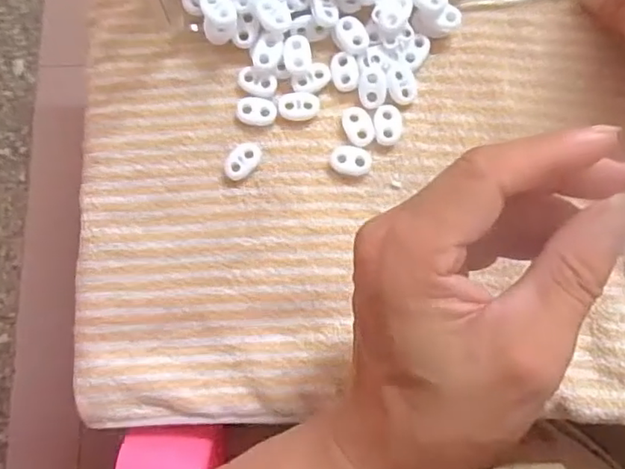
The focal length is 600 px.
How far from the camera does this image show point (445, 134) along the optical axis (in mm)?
330

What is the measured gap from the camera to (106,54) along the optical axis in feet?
1.09

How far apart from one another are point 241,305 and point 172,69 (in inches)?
5.51

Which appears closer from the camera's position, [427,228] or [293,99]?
[427,228]

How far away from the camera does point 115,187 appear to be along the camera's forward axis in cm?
33.0

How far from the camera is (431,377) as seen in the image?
194 millimetres

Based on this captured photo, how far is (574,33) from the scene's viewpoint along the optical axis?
0.33 m

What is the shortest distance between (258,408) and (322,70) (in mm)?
185

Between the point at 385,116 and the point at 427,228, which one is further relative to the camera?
the point at 385,116

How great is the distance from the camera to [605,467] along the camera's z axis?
392 millimetres

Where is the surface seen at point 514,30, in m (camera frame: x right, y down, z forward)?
(0.114, -0.117, 0.336)

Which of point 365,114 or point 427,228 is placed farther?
point 365,114

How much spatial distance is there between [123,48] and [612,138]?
261 mm

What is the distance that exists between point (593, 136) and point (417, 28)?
167 millimetres

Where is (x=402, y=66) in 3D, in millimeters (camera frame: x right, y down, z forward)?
(49, -93, 325)

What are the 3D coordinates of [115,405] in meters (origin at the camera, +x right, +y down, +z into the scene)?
(-0.103, 0.088, 0.315)

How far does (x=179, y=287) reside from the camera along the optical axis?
1.067 feet

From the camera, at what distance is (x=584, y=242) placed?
19.7 cm

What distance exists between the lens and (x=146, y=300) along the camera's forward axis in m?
0.33

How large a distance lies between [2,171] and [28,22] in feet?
0.80

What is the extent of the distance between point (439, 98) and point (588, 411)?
179mm
